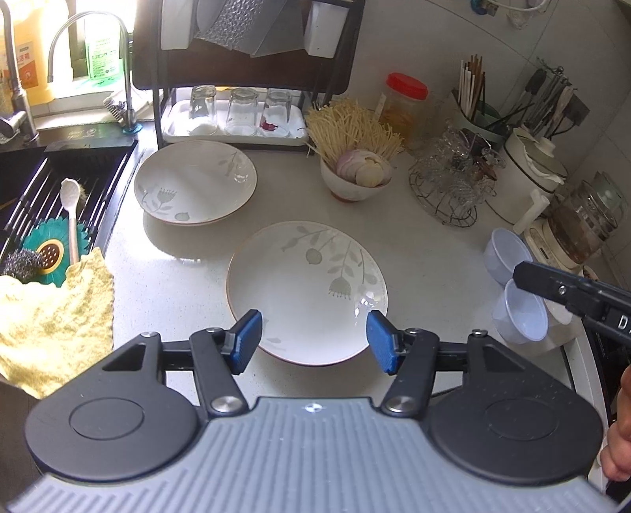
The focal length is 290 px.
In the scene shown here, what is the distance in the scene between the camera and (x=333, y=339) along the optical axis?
1.080 ft

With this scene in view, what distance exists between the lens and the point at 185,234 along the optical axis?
1.229 feet

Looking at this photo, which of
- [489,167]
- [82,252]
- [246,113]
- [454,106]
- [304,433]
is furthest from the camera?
[454,106]

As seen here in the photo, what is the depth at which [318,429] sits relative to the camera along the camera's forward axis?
0.171ft

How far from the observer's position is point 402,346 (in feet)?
0.329

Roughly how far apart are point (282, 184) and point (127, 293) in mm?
292

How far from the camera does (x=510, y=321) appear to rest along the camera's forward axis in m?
0.374

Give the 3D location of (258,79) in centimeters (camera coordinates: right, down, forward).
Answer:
(-10.5, -30.8, 47.3)

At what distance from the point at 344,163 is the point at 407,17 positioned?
38.8cm

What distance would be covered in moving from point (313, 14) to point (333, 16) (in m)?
0.030

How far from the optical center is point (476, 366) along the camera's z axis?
7.2cm

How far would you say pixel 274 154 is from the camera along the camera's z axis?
520mm

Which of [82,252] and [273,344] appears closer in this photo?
[273,344]

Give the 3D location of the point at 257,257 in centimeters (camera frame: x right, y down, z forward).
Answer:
(-7.1, 1.3, 36.1)

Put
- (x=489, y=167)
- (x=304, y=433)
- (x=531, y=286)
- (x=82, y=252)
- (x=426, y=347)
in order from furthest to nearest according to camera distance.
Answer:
(x=489, y=167) > (x=82, y=252) > (x=531, y=286) > (x=426, y=347) > (x=304, y=433)

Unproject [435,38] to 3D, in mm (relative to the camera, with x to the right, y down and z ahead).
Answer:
(263, -457, 488)

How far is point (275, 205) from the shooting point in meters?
0.446

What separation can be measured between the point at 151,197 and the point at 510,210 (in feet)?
2.370

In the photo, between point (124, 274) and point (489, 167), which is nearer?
point (124, 274)

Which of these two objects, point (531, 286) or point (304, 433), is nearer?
point (304, 433)

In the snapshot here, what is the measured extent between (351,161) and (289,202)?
11.8 centimetres

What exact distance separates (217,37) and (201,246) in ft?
1.012

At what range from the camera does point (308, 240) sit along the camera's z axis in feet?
1.280
